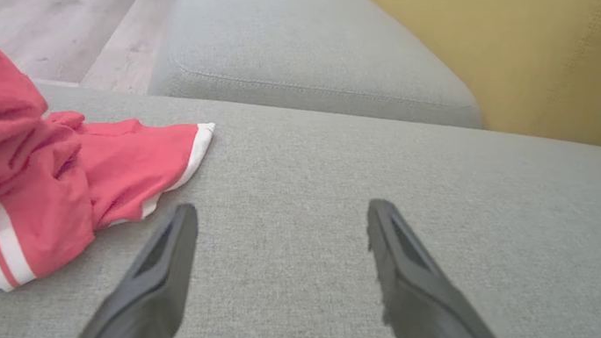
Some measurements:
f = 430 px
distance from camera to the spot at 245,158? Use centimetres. 36.9 cm from the camera.
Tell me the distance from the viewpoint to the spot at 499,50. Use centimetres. The camera is 78.5 cm from the spot at 499,50.
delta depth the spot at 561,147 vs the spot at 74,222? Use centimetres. It's 31.7 cm farther away.
